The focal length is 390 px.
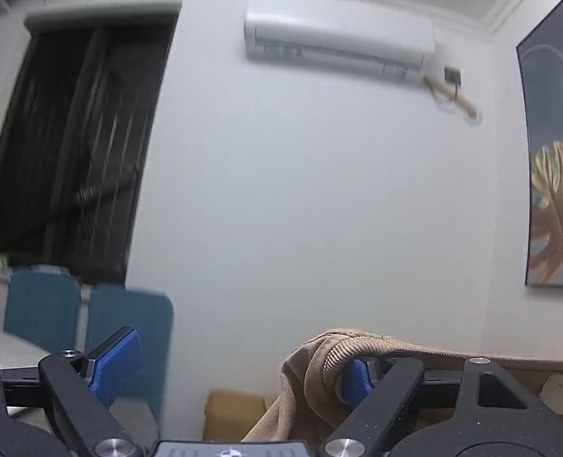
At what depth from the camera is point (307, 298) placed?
5.058ft

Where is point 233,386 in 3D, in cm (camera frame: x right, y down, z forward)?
(-18.6, 64.6, 150.4)

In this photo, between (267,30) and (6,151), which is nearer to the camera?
(267,30)

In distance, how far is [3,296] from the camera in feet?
4.873

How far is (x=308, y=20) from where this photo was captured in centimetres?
139.6

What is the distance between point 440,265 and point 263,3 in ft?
4.212

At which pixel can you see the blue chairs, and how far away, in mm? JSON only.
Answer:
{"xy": [151, 321], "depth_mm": 1510}

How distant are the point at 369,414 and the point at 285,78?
66.36 inches

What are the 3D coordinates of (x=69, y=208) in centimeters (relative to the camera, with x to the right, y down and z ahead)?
(-99.6, -10.2, 166.0)

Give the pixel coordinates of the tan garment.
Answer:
(333,358)

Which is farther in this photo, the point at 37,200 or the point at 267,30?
the point at 37,200

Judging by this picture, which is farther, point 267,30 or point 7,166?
point 7,166

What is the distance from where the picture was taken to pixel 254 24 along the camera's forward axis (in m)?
1.399

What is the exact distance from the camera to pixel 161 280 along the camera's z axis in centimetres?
155.1

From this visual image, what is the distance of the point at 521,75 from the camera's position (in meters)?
1.313

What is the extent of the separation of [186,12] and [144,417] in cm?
180.3

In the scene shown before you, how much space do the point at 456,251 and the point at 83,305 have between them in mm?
1620

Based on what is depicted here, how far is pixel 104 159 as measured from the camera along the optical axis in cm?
169.2

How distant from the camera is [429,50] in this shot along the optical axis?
140.1cm
